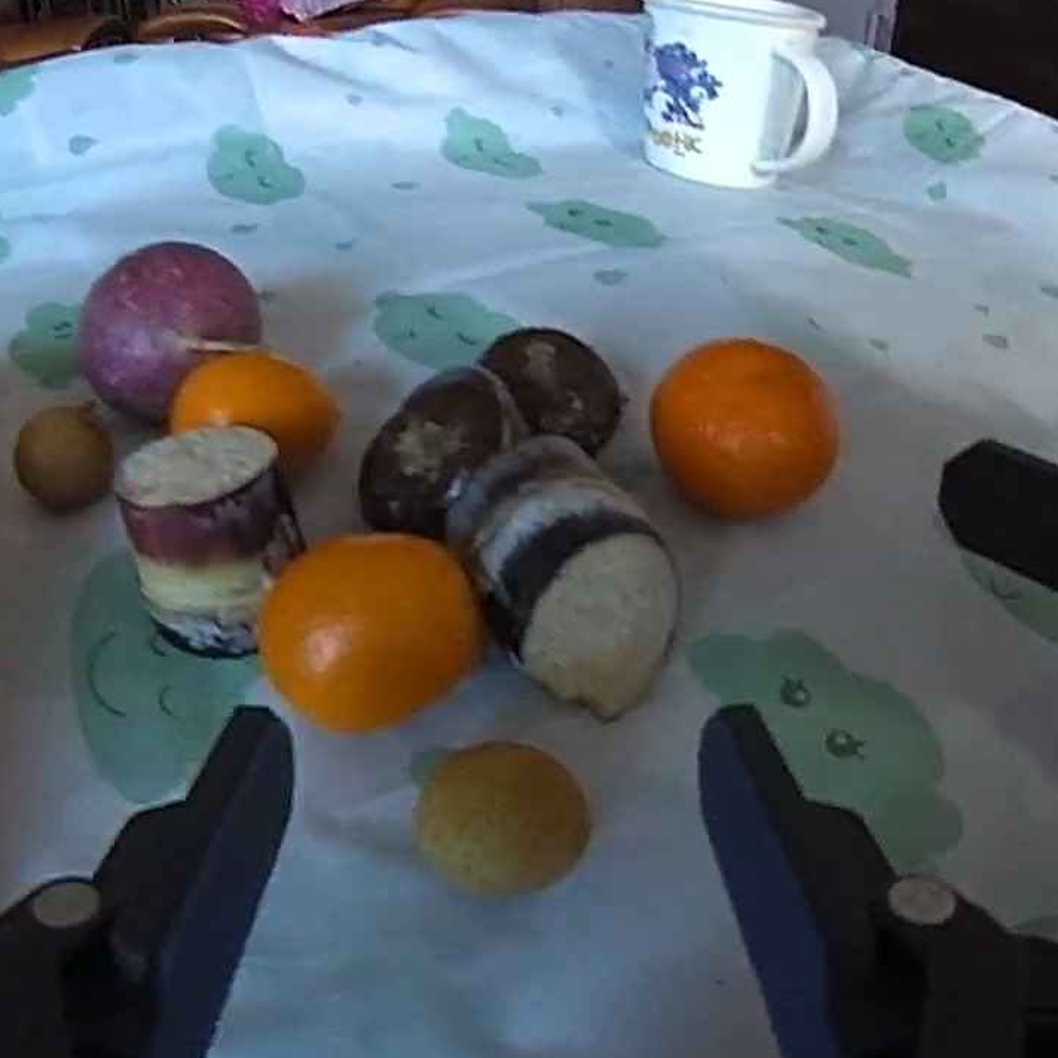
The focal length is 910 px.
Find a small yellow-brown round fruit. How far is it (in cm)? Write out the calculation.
Position in the image: (505, 818)
Endpoints: (415, 819), (590, 819)
Apparent size = 590 - 415 = 175 px
Actual size ≈ 2.8 cm
Depth = focal length · actual size / apparent size = 910 · 2.8 / 175 = 14.6 cm
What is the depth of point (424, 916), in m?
0.14
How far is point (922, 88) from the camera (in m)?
0.49
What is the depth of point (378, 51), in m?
0.45
